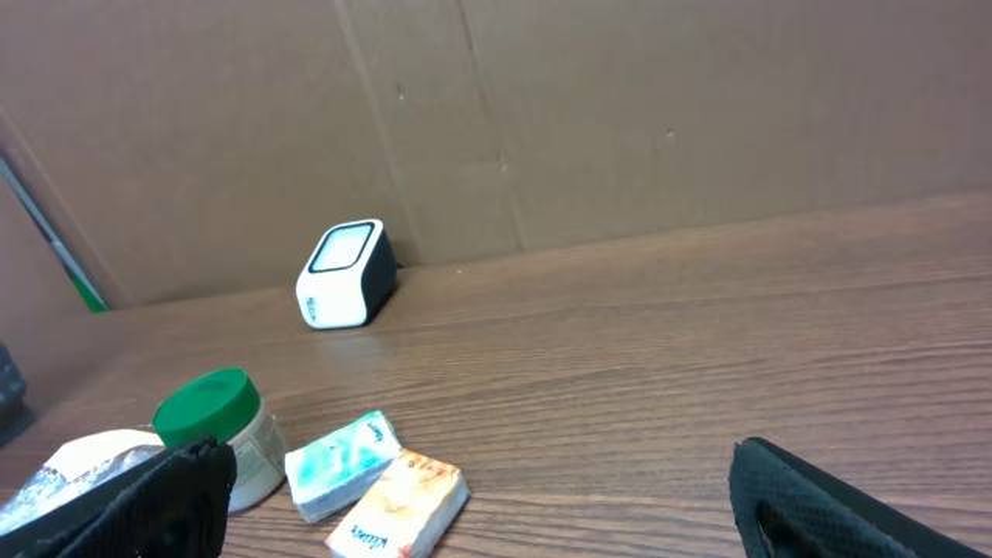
From the fingertips, the distance to the round green lid comes to 31.5 cm.
